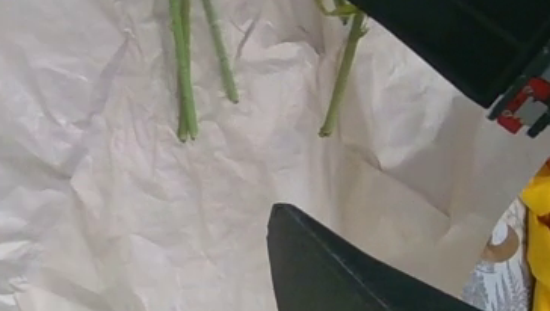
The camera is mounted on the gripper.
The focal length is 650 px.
The spot at (166, 236) is how far from the camera? Answer: about 34.9 cm
Compute the depth of the spot at (343, 62) in camera coordinates. Answer: about 41.2 cm
Straight-line distance, the spot at (3, 186) to the spot at (535, 33)? Answer: about 20.7 cm
Give me the depth of the spot at (327, 53). Answer: about 42.0 cm
How far is the spot at (369, 157) from me, looking through this camera? Answer: about 42.5 cm
Please report how much more distance separates the camera from the spot at (221, 302) than from the spot at (3, 186). Answer: about 12.5 cm
Checking: how far is the spot at (535, 33) from my camera right now? Answer: about 23.9 cm
